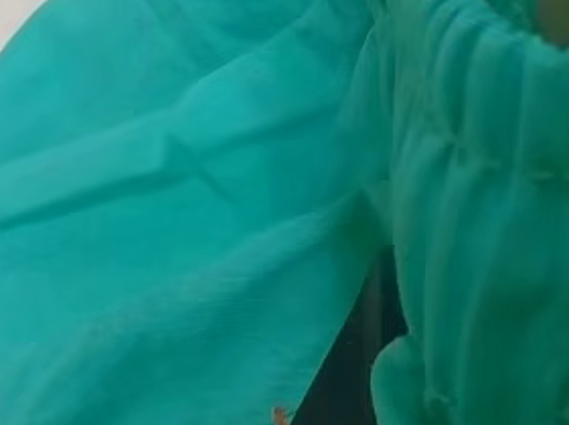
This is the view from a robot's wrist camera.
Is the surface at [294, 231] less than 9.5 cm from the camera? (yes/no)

no

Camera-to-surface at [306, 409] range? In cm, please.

6.9 cm

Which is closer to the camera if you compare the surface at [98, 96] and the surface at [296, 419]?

the surface at [296, 419]

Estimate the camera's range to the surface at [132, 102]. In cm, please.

15.2 cm

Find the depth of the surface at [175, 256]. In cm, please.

13.3 cm

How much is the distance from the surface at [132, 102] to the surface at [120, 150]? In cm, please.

1.2 cm

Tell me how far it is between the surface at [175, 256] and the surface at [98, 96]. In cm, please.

4.0 cm

